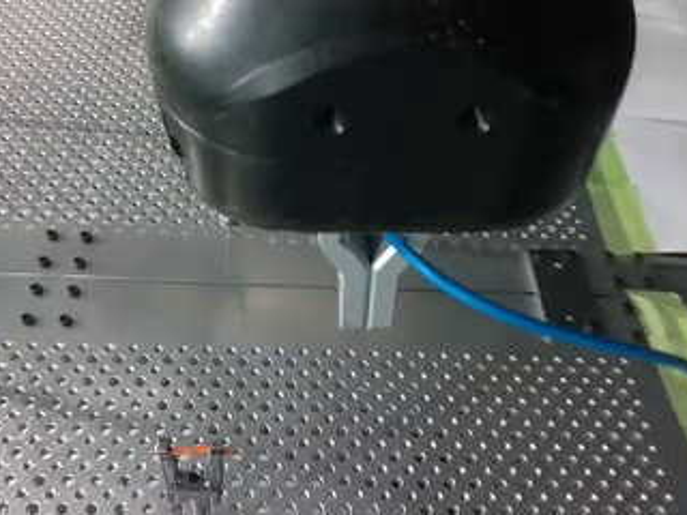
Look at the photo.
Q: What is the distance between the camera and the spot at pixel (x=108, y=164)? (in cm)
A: The spot at pixel (x=108, y=164) sits about 64.9 centimetres away.
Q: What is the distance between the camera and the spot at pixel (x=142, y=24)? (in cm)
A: The spot at pixel (x=142, y=24) sits about 79.3 centimetres away.
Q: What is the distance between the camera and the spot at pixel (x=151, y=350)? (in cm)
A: The spot at pixel (x=151, y=350) sits about 53.2 centimetres away.
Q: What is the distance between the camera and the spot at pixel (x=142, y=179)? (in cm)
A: The spot at pixel (x=142, y=179) sits about 64.2 centimetres away.
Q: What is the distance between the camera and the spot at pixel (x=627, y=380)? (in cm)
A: The spot at pixel (x=627, y=380) sits about 57.1 centimetres away.
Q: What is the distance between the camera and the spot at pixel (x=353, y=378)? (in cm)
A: The spot at pixel (x=353, y=378) sits about 54.1 centimetres away.
